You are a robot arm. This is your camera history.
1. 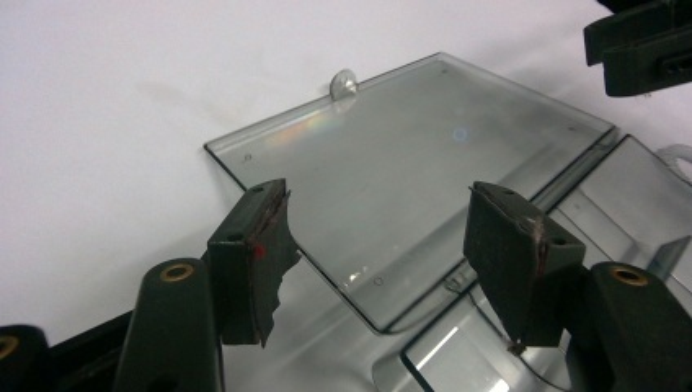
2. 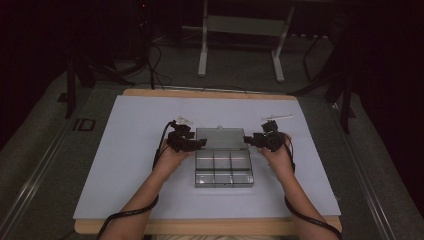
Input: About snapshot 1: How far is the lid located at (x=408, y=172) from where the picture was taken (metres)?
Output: Close to 0.198 m.
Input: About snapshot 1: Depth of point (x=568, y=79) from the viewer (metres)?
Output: 0.289 m.
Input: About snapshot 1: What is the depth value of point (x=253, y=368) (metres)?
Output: Depth: 0.132 m.
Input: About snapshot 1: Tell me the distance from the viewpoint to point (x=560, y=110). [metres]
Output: It's 0.263 m away.
